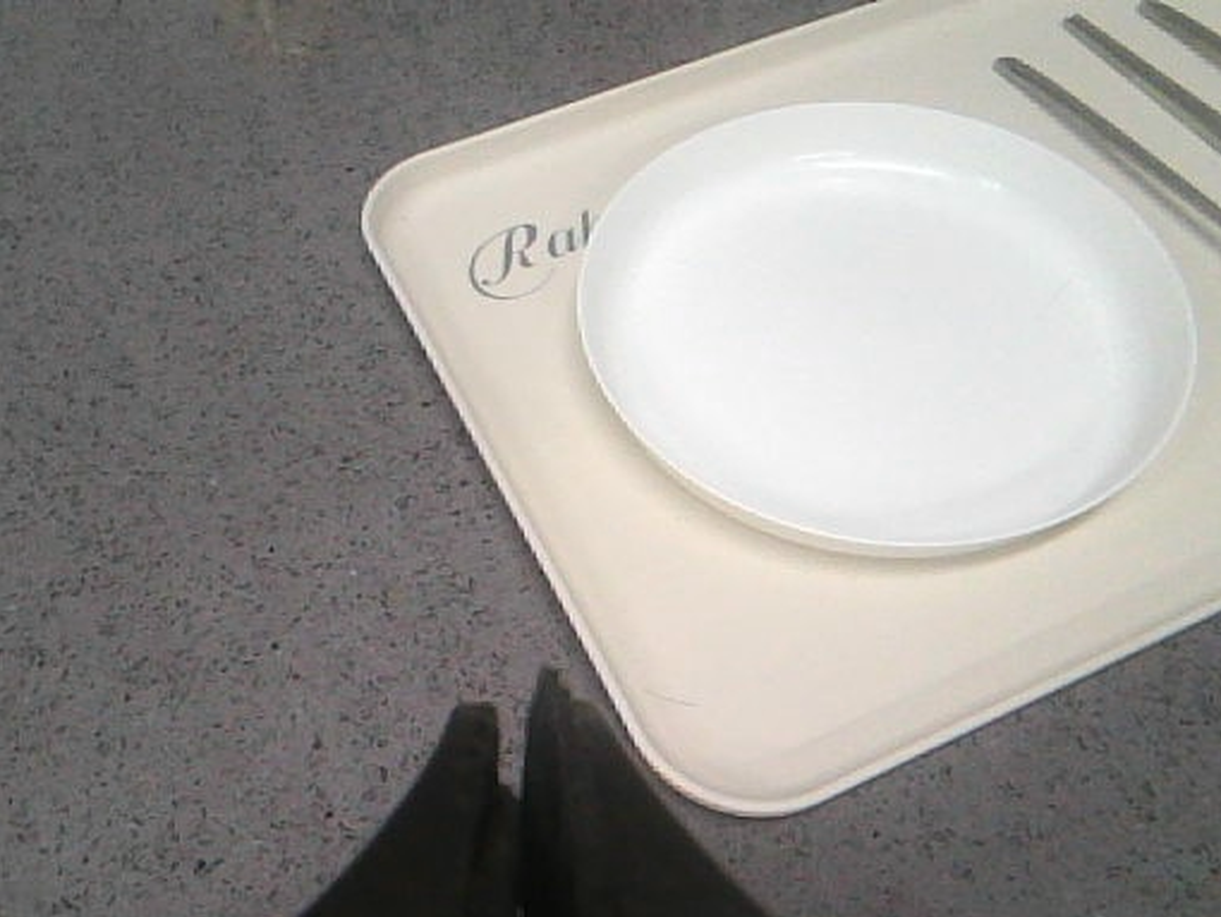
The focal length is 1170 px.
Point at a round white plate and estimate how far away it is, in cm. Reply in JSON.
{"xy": [891, 329], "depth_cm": 37.3}
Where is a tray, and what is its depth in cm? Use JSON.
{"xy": [774, 669], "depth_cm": 31.3}
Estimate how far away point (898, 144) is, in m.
0.411
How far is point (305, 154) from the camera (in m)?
0.442
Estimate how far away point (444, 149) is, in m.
0.419
